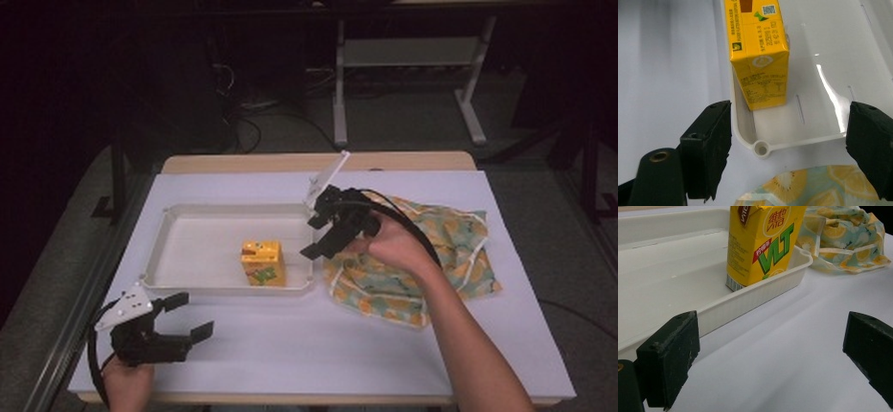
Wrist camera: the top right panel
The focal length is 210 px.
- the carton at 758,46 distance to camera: 142 millimeters
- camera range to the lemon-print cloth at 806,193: 162 millimeters
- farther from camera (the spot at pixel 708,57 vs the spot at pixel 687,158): the spot at pixel 708,57
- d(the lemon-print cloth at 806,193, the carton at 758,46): 118 millimeters
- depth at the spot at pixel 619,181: 228 millimeters
